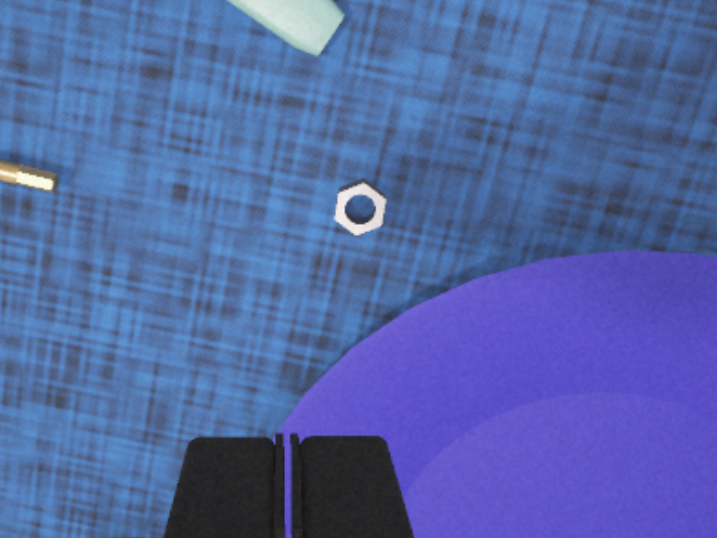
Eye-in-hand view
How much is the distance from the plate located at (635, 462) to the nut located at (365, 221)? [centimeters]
Roughly 11.0 centimeters.
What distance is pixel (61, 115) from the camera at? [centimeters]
Roughly 21.9 centimeters.
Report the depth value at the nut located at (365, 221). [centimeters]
Roughly 22.6 centimeters.
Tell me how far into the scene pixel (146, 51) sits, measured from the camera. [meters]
Roughly 0.214 meters.
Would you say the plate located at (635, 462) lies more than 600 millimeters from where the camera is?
Nope.
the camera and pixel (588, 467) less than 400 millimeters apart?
Yep.
